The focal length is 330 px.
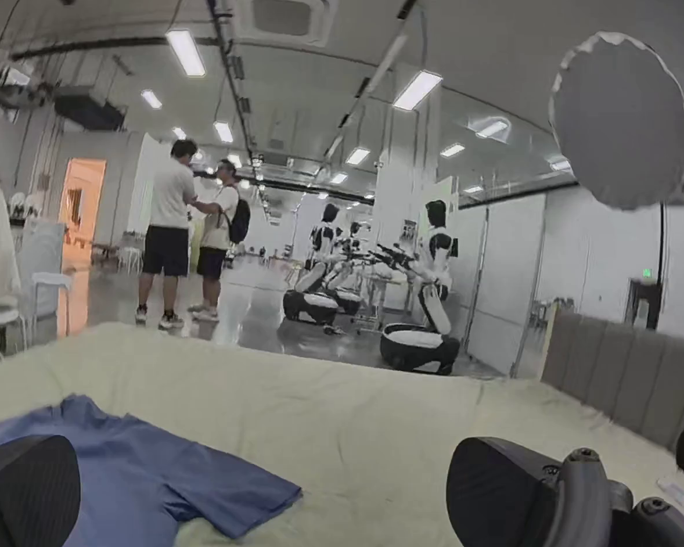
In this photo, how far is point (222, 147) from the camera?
26.917 ft

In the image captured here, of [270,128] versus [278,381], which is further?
[270,128]

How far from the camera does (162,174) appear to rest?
259.2 cm

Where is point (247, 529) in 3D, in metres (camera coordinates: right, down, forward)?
(-0.105, 0.344, 0.341)

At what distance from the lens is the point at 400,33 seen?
4.02 metres

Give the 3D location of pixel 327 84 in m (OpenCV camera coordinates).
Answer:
(-0.157, -4.511, 7.125)

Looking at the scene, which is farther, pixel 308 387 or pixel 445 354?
pixel 445 354

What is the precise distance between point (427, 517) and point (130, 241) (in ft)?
24.95

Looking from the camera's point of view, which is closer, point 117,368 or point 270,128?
point 117,368

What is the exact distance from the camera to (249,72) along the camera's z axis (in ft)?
22.35

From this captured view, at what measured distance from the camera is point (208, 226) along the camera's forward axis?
125.60 inches

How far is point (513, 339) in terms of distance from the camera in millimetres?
3025

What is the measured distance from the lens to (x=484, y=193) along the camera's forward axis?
968.9 cm

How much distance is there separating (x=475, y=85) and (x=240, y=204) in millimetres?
6238

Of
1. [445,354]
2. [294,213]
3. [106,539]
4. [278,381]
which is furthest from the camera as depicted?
[294,213]

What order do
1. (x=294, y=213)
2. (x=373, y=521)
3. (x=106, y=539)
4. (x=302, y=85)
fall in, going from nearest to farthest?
(x=106, y=539)
(x=373, y=521)
(x=302, y=85)
(x=294, y=213)

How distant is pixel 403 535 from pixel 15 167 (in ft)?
28.36

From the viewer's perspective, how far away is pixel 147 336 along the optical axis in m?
1.04

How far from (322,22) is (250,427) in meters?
3.68

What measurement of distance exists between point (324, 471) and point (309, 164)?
29.785 feet

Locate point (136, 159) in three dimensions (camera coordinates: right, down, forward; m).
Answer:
(-4.489, -2.646, 6.129)

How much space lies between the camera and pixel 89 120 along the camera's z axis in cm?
520.9

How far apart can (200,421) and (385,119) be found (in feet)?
25.09
